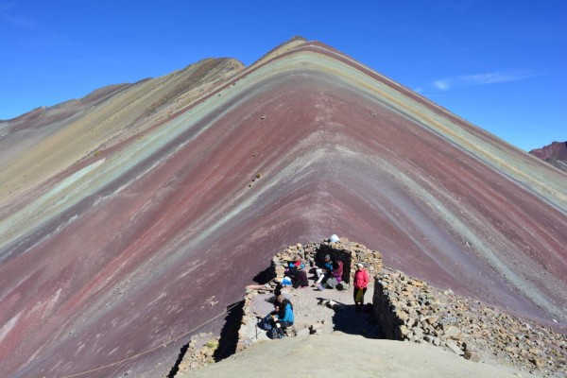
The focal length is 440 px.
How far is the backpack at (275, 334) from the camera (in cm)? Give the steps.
Edges: (266, 333), (284, 333)
True size ≈ 36.5 cm
Size in the image = 284 − 266 = 18 px
Distance from the camera = focal length × true size / size in the image = 440 × 36.5 / 18 = 892.2 cm
